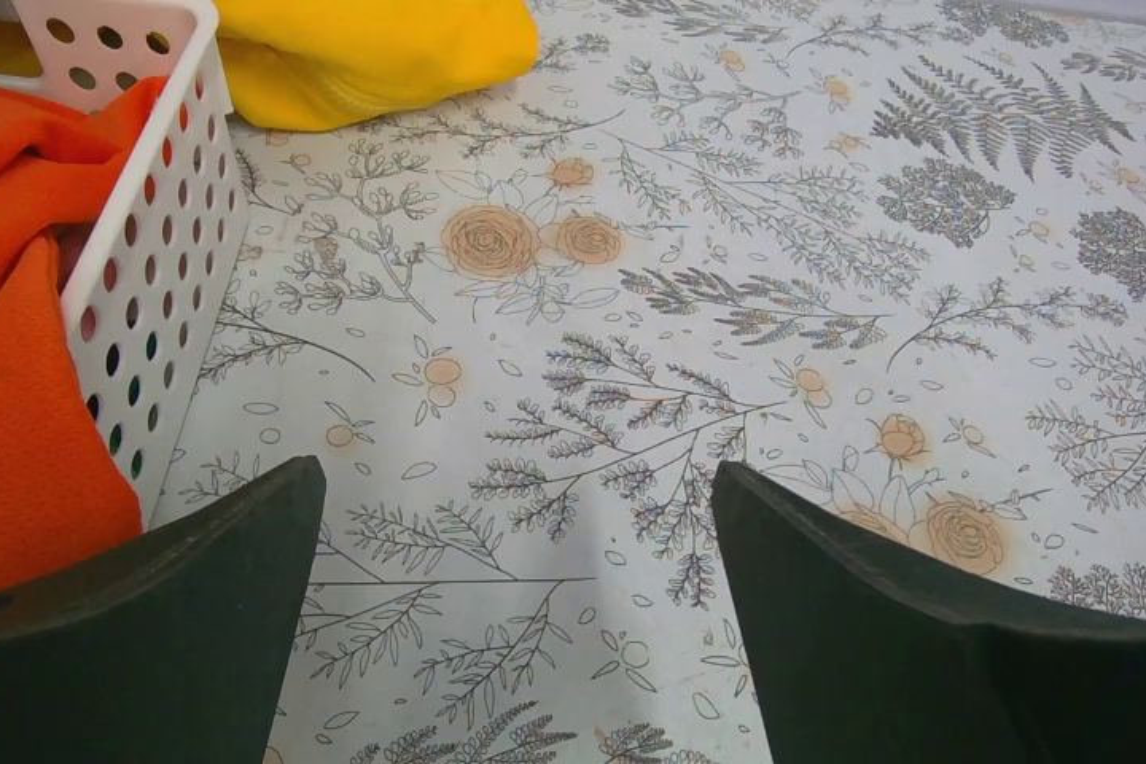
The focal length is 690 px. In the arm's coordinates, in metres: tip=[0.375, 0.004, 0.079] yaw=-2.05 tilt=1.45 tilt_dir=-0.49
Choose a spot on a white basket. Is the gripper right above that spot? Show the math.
White basket: at (142, 298)
Spot straight below the gripper: (497, 576)
Offset right in the image ~ -0.101 m
Offset up in the image ~ 0.053 m
Image right, in the arm's axes = (cos(yaw), sin(yaw)) = (cos(-2.05), sin(-2.05)) = (-0.461, -0.887)
Image up, in the arm's axes = (-sin(yaw), cos(yaw)) = (0.887, -0.461)
Move = offset right * image right + offset up * image up = -0.101 * (-0.461, -0.887) + 0.053 * (0.887, -0.461) = (0.094, 0.065) m
Target = tip + move = (0.375, 0.004) + (0.094, 0.065) = (0.469, 0.069) m
Distance to move = sqrt(0.094**2 + 0.065**2) = 0.114 m
Lined up (within 0.02 m)? 0.114 >= 0.02, so no
